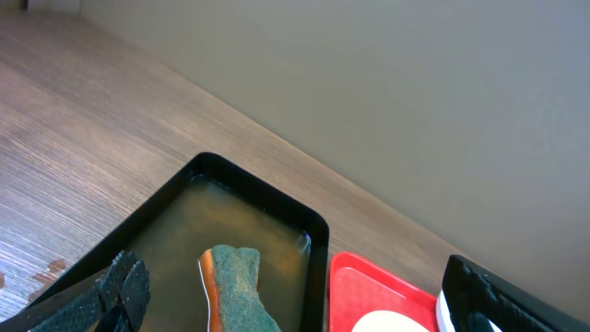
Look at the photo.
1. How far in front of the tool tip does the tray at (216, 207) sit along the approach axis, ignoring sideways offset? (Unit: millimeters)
232 millimeters
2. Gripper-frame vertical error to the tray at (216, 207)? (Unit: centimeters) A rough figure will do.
13 centimeters down
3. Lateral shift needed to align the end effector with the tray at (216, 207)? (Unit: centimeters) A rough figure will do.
10 centimeters left
